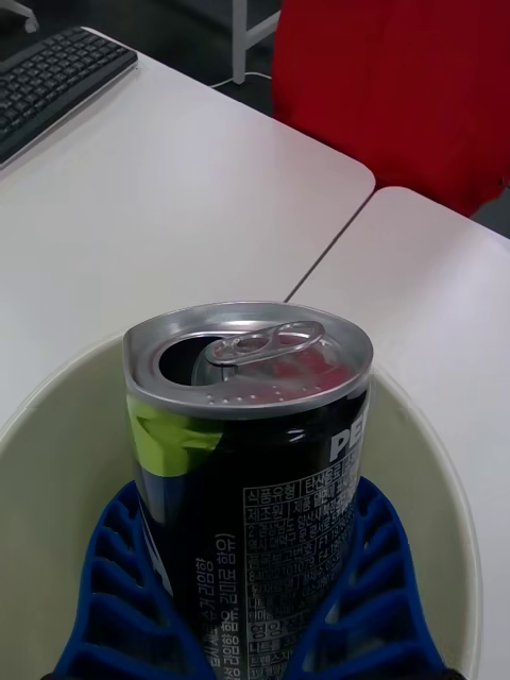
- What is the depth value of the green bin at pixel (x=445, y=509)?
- Approx. 174 millimetres.
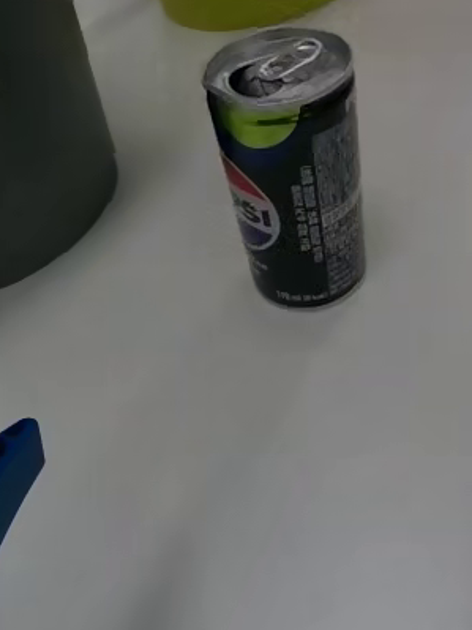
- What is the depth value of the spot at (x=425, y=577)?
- Approx. 192 millimetres.
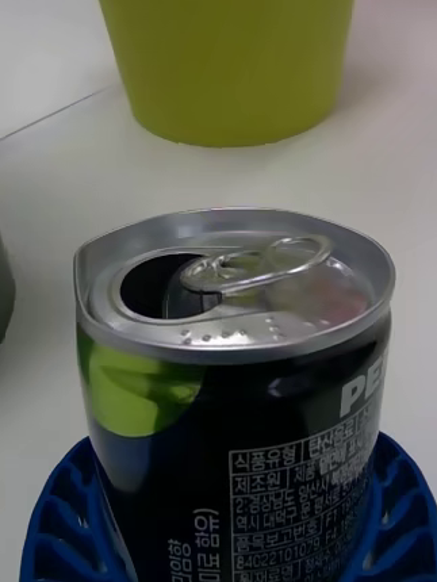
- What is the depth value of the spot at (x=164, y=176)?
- Approx. 335 millimetres.
